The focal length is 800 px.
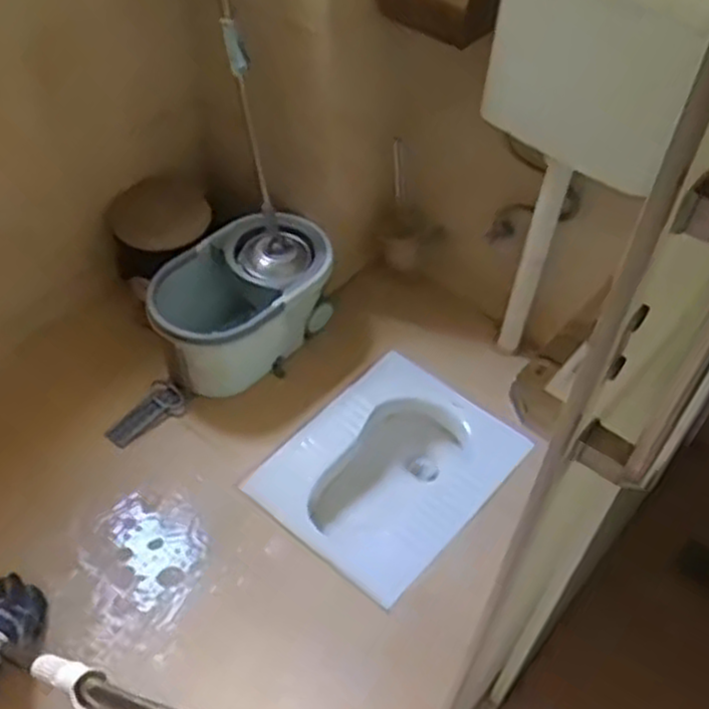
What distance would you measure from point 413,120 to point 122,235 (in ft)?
2.263

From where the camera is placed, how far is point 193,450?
1.679m

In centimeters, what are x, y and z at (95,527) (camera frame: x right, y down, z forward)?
(-51.2, 34.3, 156.1)

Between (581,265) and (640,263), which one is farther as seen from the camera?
(581,265)

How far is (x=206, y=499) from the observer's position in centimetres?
157.8

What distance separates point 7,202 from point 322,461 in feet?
2.834

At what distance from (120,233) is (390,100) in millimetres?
662

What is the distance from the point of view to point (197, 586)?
1481 mm

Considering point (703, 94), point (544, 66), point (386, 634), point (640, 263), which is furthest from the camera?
point (386, 634)

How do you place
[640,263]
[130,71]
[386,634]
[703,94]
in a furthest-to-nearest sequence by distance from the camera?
[130,71] > [386,634] > [640,263] > [703,94]

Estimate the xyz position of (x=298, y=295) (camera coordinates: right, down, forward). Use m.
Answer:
(-0.122, -0.128, 1.731)

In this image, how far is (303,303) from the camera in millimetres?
1766

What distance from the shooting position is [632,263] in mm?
474

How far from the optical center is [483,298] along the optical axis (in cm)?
186.6

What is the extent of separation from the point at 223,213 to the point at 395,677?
107.8 cm

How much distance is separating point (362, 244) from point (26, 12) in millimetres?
850

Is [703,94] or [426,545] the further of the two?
[426,545]

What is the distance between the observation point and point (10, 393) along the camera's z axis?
184.5 centimetres

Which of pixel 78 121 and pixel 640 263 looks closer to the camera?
pixel 640 263

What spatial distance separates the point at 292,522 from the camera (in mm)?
1581

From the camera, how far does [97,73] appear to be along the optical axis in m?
1.634

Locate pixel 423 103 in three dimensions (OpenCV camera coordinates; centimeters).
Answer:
(13.6, -49.5, 158.2)

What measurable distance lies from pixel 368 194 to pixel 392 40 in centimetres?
38.7
